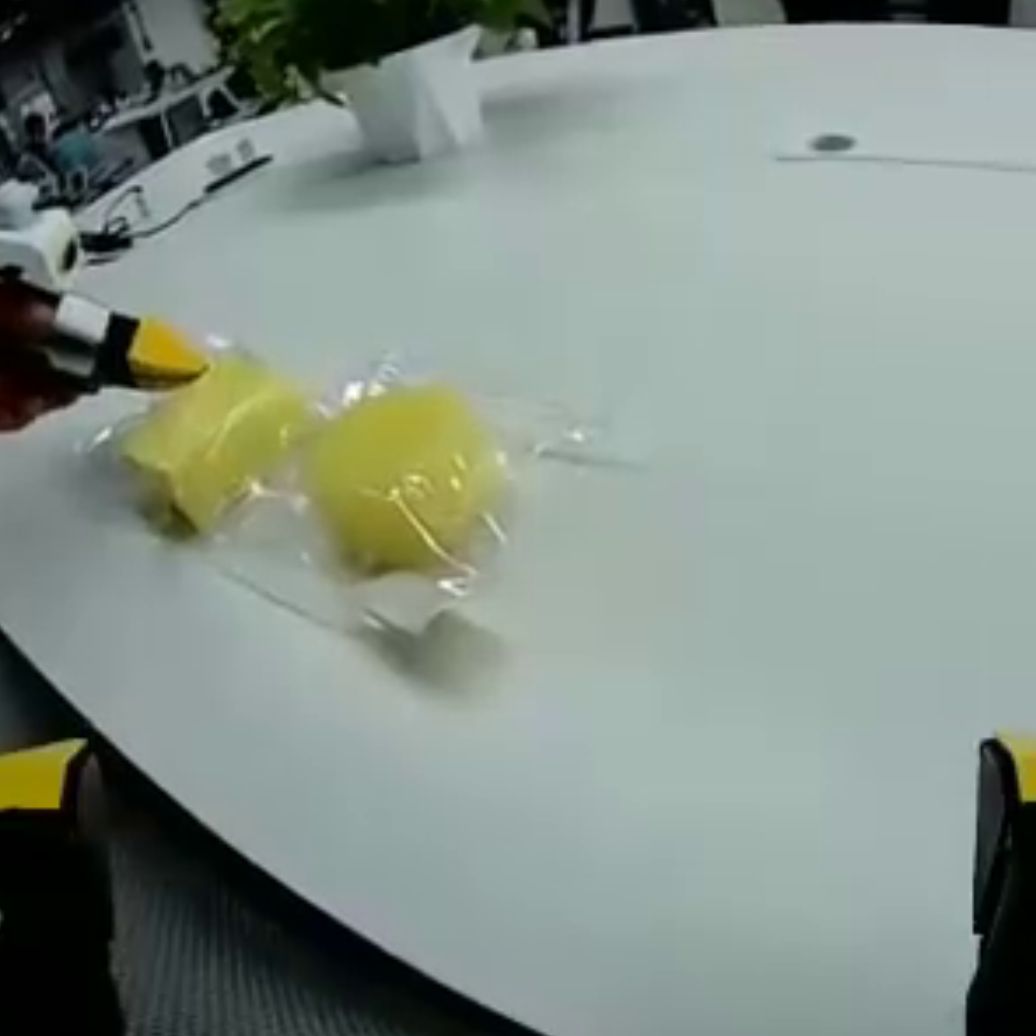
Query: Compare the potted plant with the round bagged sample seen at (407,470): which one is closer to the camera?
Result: round bagged sample
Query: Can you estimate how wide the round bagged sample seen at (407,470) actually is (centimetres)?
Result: 7.8
